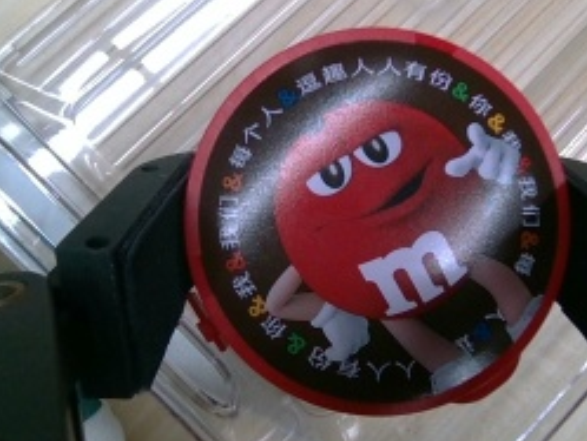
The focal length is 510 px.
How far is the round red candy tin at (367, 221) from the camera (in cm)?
7.4
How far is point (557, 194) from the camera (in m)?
0.075
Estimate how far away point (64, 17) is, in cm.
16.3
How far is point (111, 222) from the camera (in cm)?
7.1
